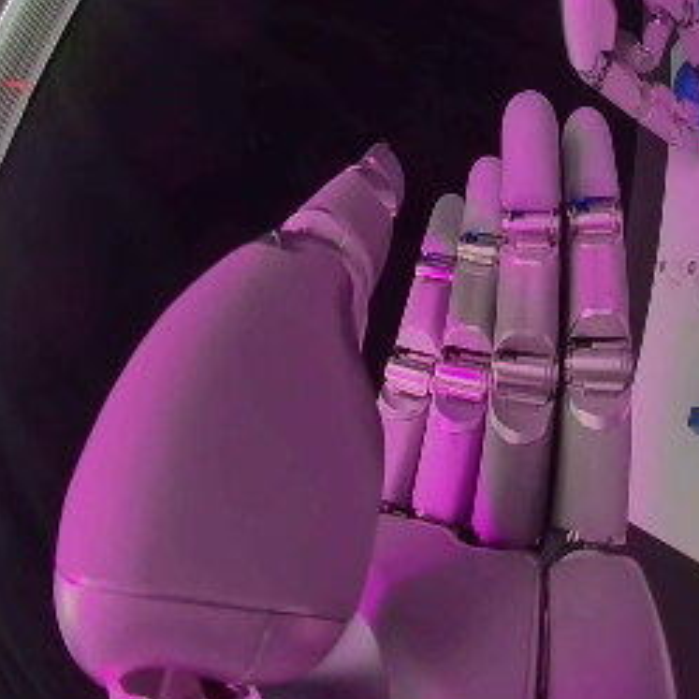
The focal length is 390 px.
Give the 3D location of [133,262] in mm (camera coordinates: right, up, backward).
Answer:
(-425, 128, -674)

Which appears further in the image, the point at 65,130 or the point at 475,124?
the point at 65,130

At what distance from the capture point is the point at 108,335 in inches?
26.48

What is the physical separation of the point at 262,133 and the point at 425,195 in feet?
1.022

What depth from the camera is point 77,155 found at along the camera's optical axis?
732 mm

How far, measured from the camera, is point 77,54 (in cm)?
78.1

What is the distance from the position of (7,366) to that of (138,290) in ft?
1.501

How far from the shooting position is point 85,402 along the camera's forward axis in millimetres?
672

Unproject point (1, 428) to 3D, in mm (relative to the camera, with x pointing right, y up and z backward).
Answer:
(-846, -184, -705)

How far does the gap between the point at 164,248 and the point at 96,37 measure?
642 mm

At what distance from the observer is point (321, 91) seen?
62.7 cm

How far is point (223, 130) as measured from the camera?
2.163ft

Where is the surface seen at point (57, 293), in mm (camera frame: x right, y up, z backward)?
(-652, 82, -705)

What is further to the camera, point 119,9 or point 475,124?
point 119,9

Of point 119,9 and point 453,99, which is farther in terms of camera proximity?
point 119,9

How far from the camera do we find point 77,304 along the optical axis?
693mm

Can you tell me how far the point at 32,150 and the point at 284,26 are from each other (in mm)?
765

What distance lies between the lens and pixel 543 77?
553 millimetres

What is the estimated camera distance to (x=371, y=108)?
60.7 cm

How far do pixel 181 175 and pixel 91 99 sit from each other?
402mm

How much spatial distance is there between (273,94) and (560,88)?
526 millimetres
